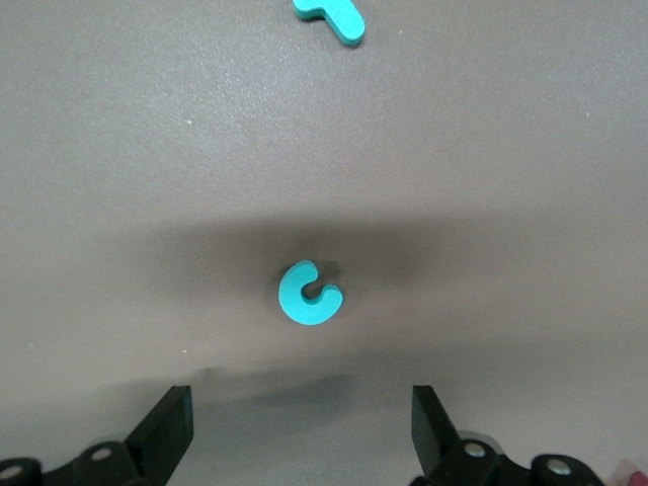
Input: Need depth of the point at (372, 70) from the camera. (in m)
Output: Approximately 0.148 meters.
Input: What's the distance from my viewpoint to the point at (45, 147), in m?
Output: Approximately 0.143 meters.
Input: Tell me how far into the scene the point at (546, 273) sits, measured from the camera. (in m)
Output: Approximately 0.171 meters.
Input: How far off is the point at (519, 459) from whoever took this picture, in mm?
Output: Approximately 189 millimeters.
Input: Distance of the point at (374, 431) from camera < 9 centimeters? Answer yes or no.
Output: No.
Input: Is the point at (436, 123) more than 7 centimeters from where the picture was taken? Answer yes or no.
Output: Yes.
